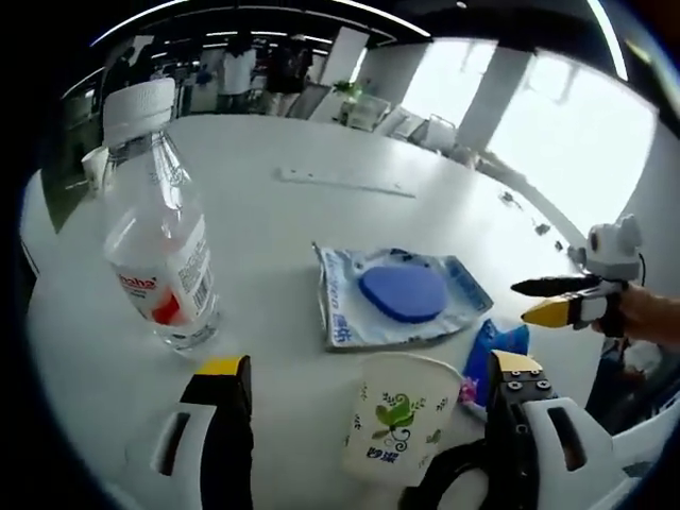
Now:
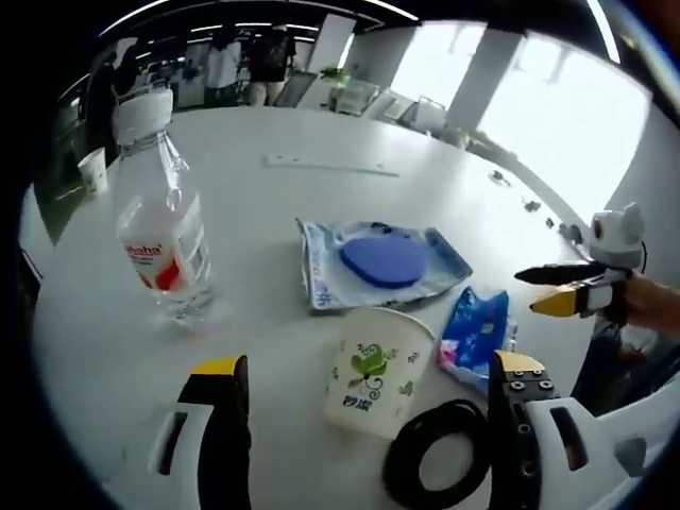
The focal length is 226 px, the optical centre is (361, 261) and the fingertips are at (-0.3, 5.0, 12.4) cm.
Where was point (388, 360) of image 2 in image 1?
[415, 410]
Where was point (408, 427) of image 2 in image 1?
[429, 471]
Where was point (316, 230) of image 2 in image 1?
[334, 257]
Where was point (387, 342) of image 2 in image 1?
[414, 391]
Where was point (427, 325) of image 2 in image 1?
[454, 367]
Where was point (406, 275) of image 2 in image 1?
[428, 308]
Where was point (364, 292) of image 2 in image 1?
[386, 328]
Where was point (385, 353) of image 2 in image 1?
[413, 403]
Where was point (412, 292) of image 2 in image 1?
[434, 328]
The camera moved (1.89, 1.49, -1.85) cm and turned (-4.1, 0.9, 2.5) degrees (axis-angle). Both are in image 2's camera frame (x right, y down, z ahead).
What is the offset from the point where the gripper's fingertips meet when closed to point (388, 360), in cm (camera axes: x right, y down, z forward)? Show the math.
Same point in image 1: (415, 410)
Lens distortion: too large to triangulate
Depth ~ 12.9 cm
Right of the camera ~ 1.6 cm
Down from the camera ~ 6.1 cm
Offset = (right, down, depth) - fingertips = (1.6, 6.1, 12.9) - (-0.3, 5.0, 12.4) = (1.9, 1.1, 0.5) cm
Between the fingers? maybe
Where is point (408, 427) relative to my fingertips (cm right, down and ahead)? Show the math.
Same point in image 1: (429, 471)
Lens distortion: too large to triangulate
Depth ~ 14.6 cm
Right of the camera ~ 3.8 cm
Down from the camera ~ 13.6 cm
Offset = (right, down, depth) - fingertips = (3.8, 13.6, 14.6) - (-0.3, 5.0, 12.4) = (4.1, 8.6, 2.2) cm
Between the fingers? no
